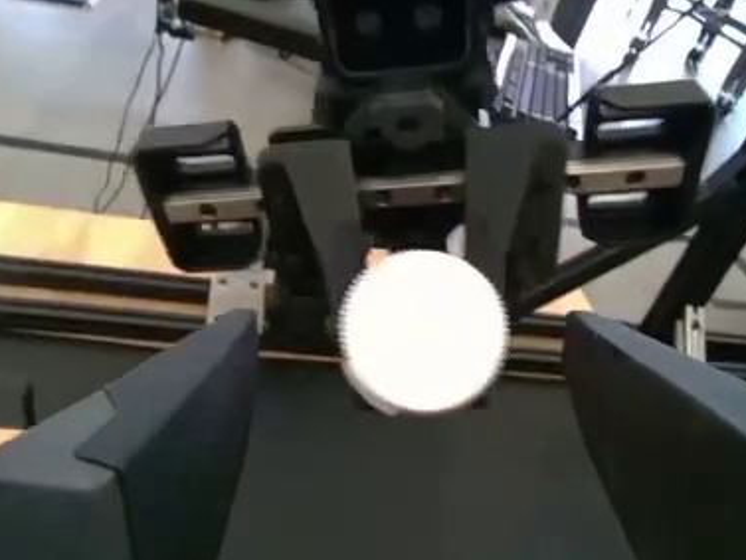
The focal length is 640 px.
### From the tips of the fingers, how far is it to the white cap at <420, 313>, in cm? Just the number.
1.5

